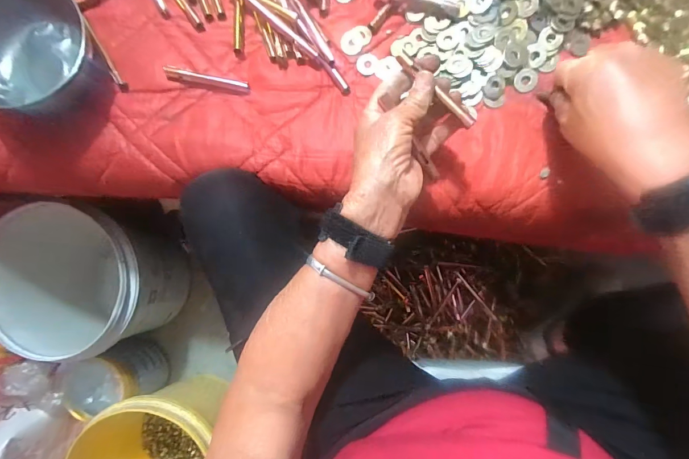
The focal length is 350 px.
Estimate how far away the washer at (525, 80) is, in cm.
35.6
